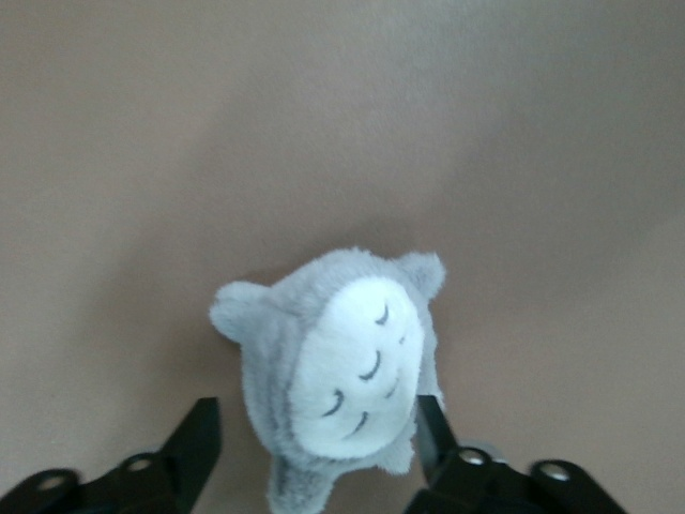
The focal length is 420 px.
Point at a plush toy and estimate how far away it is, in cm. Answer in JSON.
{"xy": [336, 339], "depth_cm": 13.7}
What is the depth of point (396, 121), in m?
0.202
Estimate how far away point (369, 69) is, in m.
0.199
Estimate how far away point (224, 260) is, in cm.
20.6
